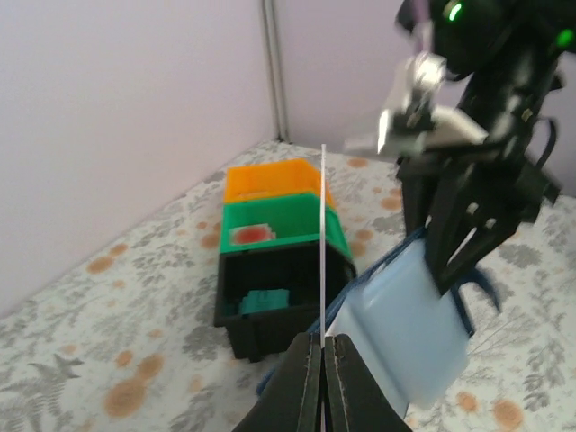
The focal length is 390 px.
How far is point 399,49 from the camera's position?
0.761 meters

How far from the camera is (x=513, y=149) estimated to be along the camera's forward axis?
0.722 feet

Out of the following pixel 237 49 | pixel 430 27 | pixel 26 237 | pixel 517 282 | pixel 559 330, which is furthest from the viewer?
pixel 237 49

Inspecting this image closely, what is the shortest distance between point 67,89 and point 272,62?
48.1 cm

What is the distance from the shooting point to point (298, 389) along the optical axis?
6.5 cm

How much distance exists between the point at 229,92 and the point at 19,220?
1.533 ft

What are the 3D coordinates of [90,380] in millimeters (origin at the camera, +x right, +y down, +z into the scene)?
(-233, 194, 475)

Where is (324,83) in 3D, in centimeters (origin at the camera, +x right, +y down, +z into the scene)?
(8.5, -30.7, 89.4)

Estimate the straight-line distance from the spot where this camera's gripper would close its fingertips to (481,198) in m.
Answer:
0.190

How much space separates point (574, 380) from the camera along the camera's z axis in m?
0.396

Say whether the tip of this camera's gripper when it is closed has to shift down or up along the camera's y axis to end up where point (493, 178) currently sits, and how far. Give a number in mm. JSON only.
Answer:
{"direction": "up", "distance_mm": 58}

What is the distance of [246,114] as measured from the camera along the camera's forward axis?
913 millimetres

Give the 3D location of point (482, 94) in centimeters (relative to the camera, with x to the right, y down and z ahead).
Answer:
(13.6, -8.5, 26.2)

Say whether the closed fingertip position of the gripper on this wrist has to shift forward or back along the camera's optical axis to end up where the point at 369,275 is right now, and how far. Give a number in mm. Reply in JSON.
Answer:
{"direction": "forward", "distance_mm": 153}

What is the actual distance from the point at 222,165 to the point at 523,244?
621 mm

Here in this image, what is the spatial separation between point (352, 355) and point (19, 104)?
1.990 feet

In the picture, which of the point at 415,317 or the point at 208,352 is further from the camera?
the point at 208,352

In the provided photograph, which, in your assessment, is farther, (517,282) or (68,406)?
(517,282)

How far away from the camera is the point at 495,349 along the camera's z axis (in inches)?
17.24

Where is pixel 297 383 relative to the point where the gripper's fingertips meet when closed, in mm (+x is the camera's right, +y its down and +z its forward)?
(-7, -5, -28)

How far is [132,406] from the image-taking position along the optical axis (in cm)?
44.1

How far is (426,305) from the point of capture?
0.255 m

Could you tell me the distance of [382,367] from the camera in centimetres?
24.9

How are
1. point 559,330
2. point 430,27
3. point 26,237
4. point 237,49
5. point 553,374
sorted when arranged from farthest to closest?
point 237,49 → point 26,237 → point 559,330 → point 553,374 → point 430,27

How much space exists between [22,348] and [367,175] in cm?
63.1

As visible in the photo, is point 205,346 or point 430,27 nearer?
point 430,27

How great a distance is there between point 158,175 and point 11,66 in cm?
28.5
